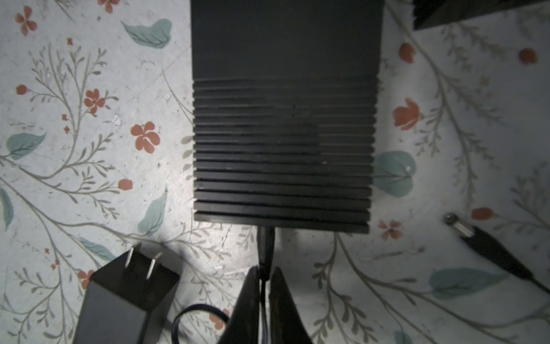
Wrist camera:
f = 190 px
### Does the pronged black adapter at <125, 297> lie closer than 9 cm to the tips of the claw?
Yes

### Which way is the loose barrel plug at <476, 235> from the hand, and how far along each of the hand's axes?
In the tool frame, the loose barrel plug at <476, 235> is offset from the fingertips by 9.0 cm right, 2.7 cm up and 0.2 cm back.

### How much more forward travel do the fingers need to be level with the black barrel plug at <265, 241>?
The forward offset of the black barrel plug at <265, 241> from the gripper's fingertips along the gripper's axis is 0.6 cm.

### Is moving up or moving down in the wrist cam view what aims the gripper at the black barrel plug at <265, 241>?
In the camera picture, the jaws need to travel toward the black barrel plug at <265, 241> by going up.

